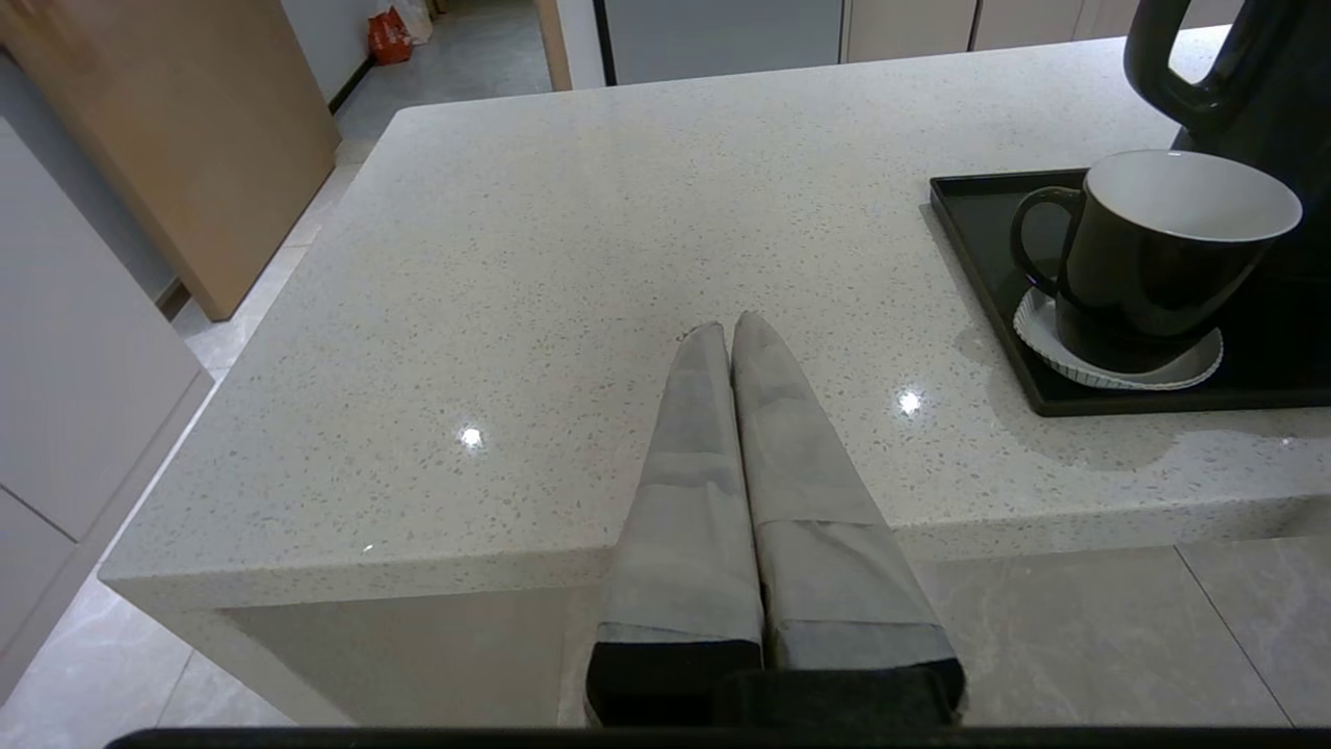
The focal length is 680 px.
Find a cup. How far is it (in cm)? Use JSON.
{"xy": [1180, 214], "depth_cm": 33.8}
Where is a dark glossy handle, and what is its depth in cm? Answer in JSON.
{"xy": [1046, 284], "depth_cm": 39.0}
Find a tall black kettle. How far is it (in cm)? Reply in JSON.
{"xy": [1254, 110], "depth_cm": 38.2}
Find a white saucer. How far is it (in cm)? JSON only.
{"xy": [1185, 372], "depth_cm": 36.6}
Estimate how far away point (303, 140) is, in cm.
268.4
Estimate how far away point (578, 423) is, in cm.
42.3
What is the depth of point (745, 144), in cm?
64.7
